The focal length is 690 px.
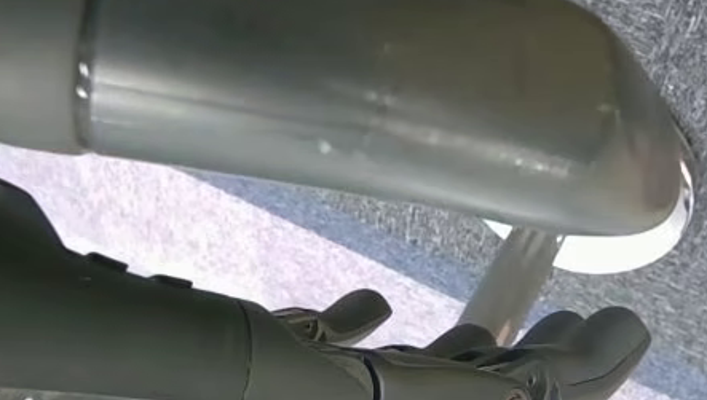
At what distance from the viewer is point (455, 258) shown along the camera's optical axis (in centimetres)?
111.0

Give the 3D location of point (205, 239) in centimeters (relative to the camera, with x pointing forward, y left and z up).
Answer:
(151.7, 30.4, -8.2)

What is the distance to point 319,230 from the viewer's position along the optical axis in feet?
4.128

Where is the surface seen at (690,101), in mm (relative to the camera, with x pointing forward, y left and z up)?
(677, -355, 104)

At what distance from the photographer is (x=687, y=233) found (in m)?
0.791

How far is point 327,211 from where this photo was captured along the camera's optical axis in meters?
1.216

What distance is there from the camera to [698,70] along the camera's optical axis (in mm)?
650

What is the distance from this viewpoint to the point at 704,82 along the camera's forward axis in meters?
0.654

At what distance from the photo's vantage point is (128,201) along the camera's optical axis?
5.217 feet

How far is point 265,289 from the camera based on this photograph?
1.506 m

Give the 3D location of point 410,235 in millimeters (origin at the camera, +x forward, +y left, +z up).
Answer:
(1133, -98, -57)

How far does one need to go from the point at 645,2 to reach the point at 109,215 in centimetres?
137.4

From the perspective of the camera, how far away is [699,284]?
832mm
